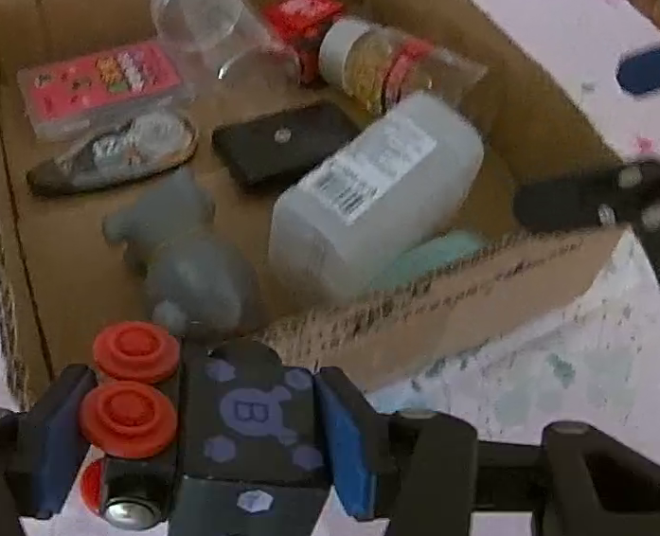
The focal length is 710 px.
**What's the distance from my viewpoint to the surface at x=419, y=401? Use cm. Number only.**
29.5

**Say whether the black toy train at x=214, y=445 is located less than 30cm from the camera that shot this. True or false?**
True.

**what is distance of the surface at x=19, y=91 to the camera
Use cm. Number only.**
34.3

**Let me know the depth of the surface at x=41, y=337. Use cm. Number only.**
26.7

**Depth to the surface at x=240, y=378, please. Use cm. Number only.**
14.0

